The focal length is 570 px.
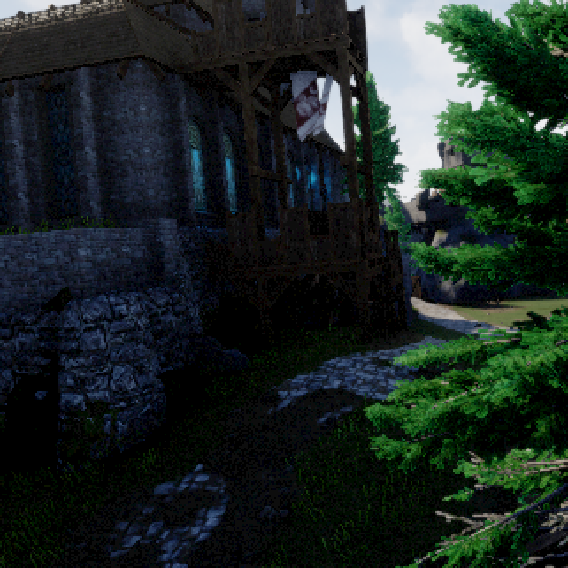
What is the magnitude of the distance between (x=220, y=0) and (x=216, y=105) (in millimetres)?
4686

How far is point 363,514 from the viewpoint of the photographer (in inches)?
415

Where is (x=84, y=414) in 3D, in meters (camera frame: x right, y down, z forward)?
(-4.93, 3.26, 15.46)

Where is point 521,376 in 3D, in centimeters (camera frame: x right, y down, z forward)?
(135, 52, 308)

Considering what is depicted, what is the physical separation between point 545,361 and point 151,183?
19.2m

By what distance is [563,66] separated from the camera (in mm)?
3624

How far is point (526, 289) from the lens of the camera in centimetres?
5461

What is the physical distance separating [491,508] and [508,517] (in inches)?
261

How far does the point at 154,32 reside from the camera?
22.8m

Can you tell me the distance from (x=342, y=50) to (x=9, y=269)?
12.8 meters

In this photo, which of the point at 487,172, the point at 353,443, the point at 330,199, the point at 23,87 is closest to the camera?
the point at 487,172

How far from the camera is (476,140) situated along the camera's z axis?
3464mm

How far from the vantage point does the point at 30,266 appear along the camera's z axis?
1705 centimetres

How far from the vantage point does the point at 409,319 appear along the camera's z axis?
42484 mm

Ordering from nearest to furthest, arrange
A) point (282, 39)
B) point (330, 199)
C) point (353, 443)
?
point (353, 443)
point (282, 39)
point (330, 199)

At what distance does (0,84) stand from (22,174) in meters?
3.56

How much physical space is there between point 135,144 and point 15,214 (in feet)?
18.3

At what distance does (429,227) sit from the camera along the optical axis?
60.4 meters

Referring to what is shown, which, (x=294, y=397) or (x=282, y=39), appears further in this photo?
(x=282, y=39)

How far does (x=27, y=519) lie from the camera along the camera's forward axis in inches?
534

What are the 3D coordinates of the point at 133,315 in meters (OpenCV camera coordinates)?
(-4.01, 0.82, 16.44)

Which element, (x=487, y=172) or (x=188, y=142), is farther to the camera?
(x=188, y=142)

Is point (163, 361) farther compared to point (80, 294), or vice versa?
point (163, 361)
